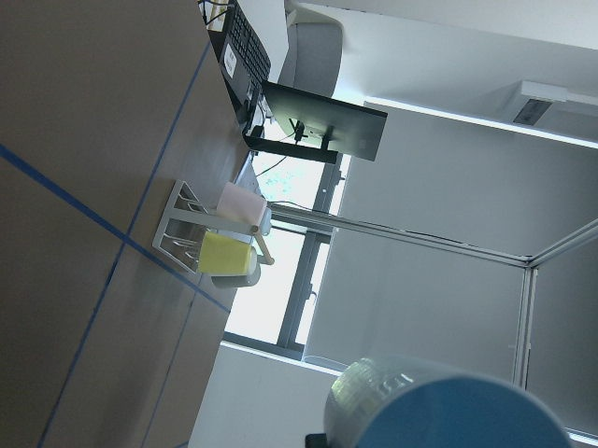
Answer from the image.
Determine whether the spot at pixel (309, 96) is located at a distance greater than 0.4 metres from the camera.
Yes
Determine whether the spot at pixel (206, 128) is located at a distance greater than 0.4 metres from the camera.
Yes
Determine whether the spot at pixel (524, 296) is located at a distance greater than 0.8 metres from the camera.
Yes
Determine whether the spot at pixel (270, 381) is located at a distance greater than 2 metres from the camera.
Yes
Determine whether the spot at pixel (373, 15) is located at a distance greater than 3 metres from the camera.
No
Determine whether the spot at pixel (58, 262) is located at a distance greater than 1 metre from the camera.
No
